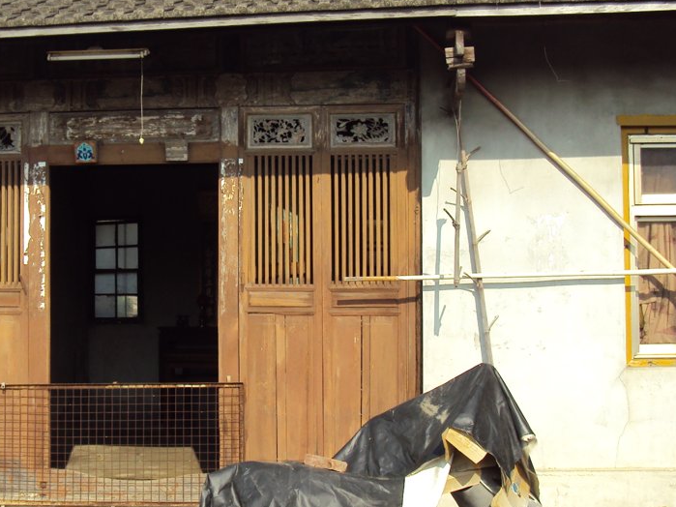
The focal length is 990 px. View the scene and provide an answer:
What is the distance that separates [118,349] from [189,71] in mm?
6130

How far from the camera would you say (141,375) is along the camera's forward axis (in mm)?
13866

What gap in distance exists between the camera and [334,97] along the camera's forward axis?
8790 millimetres

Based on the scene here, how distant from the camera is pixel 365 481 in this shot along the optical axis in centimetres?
609

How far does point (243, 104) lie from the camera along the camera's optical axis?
8.85m

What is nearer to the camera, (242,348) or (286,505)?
(286,505)

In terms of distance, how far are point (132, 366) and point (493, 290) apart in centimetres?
705

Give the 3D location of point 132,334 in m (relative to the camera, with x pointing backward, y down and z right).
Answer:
(-13.98, 1.15, -2.94)

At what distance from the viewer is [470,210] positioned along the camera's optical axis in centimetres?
843

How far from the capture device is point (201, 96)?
887 centimetres

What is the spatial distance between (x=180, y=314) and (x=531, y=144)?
6979mm

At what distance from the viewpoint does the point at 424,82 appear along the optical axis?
870 cm

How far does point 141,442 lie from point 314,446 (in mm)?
2317

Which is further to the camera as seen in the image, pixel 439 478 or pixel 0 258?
pixel 0 258

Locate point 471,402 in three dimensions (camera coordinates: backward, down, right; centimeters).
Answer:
(-621, 92, 83)

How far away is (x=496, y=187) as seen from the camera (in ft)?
28.0

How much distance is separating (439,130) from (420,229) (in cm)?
86

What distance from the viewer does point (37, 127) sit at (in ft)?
29.4

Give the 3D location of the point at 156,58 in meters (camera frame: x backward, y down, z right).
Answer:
(-8.93, -1.75, -1.64)

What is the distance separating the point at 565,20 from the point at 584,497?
3883 millimetres

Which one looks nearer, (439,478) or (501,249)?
(439,478)
